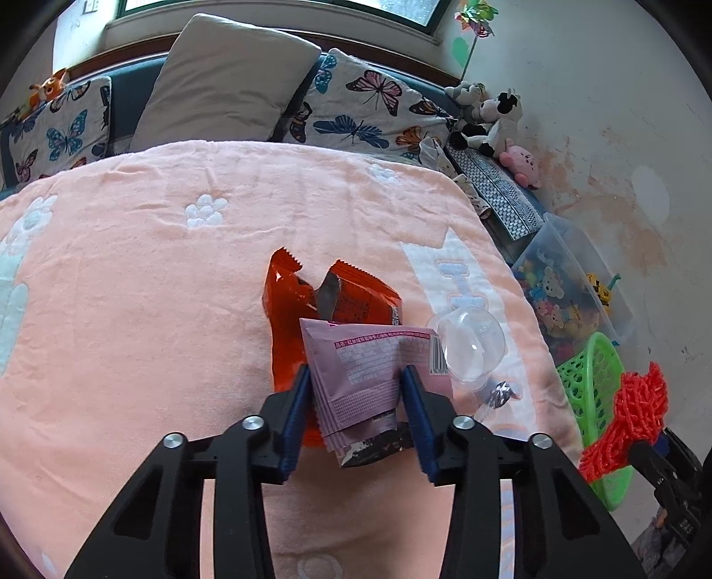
depth of the point at (185,102) (inches) = 21.4
which nearer the point at (222,102) vs the point at (236,356) = point at (236,356)
range delta the point at (168,139) minus the point at (495,369) (inches) = 14.7
